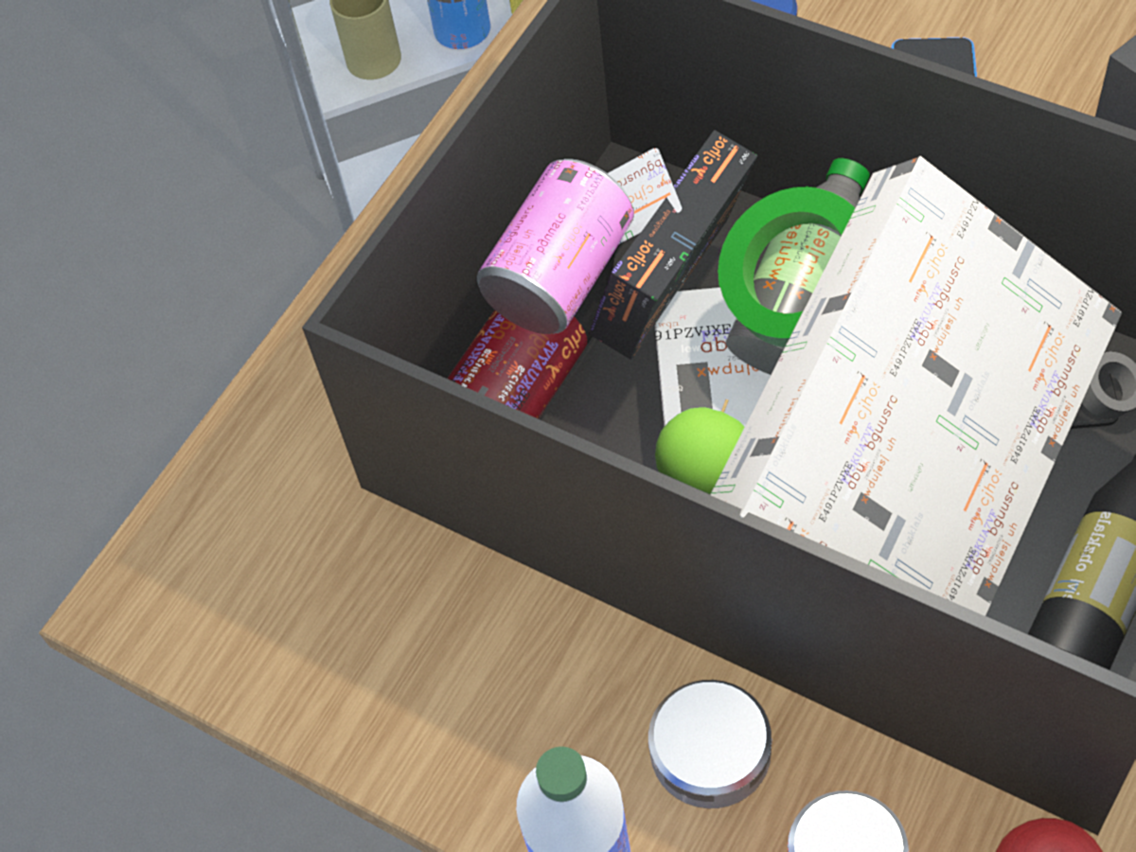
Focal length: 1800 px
Of pixel <444, 819> and the bottle near <571, 806>, the camera is closer to the bottle near <571, 806>.
The photo places the box near <671, 245> at a depth of 1.3 m.
Pixel <700, 282> is at a depth of 1.5 m.
Depth comparison of the can near <556, 246> and pixel <1052, 685>: the farther is the can near <556, 246>.
Relative to the camera, pixel <1112, 143> sits at a depth of 1.3 m.
